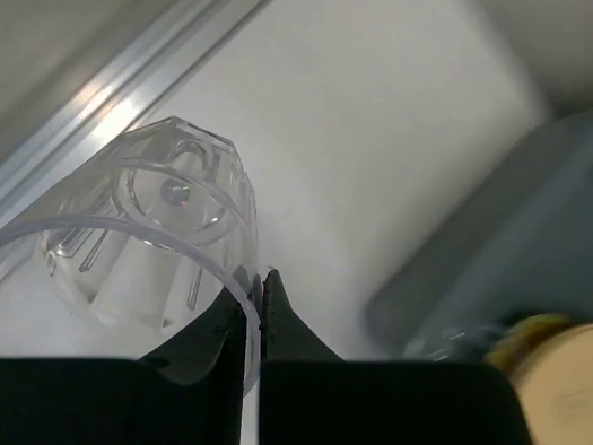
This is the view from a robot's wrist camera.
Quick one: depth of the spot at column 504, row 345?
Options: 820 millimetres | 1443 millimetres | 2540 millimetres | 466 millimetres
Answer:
466 millimetres
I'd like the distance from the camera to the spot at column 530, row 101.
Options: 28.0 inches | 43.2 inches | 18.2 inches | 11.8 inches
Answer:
18.2 inches
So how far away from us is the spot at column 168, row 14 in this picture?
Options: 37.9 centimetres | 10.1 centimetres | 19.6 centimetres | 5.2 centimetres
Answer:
37.9 centimetres
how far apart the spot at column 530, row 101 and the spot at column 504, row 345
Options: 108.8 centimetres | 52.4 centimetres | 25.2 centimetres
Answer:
25.2 centimetres
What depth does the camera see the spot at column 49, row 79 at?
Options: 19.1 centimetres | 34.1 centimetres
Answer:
34.1 centimetres
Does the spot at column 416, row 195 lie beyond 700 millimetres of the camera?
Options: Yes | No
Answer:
No
